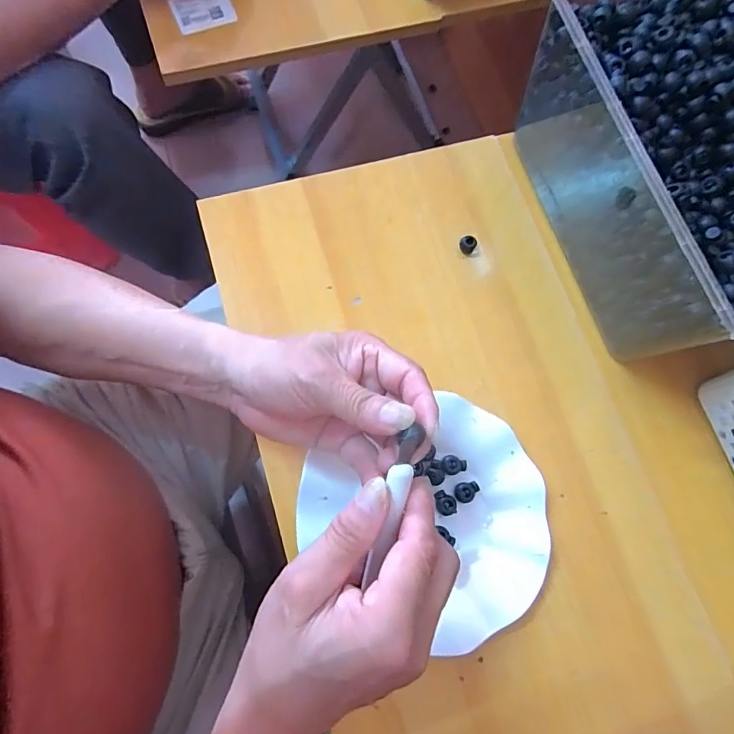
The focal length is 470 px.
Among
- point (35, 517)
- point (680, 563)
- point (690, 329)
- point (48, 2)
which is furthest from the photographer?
point (48, 2)

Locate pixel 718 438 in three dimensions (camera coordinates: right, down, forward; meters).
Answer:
(0.300, 0.061, 0.400)

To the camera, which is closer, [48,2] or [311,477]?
[311,477]

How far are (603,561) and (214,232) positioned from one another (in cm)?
42.9

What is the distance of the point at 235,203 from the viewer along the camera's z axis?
433 mm

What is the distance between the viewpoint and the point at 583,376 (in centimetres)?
41.1

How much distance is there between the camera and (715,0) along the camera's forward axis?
1.212 ft

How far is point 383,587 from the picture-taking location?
21.6 cm

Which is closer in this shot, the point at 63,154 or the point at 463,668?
the point at 463,668

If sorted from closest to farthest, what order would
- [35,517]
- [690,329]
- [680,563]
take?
[35,517], [690,329], [680,563]

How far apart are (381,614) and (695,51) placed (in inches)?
16.89

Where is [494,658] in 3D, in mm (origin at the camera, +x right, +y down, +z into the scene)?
(94, 216, 348)

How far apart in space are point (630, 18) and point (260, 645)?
1.609 feet

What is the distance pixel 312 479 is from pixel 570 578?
0.714ft

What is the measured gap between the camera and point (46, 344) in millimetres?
331

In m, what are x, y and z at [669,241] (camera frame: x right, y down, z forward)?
(0.203, -0.084, 0.315)

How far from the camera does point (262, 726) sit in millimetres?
216

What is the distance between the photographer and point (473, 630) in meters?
0.334

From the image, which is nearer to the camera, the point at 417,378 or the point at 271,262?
the point at 417,378

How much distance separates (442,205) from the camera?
0.444m

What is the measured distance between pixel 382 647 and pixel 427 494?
0.075 meters

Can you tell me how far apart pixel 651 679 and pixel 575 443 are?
0.178 m

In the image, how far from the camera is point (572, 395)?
407mm
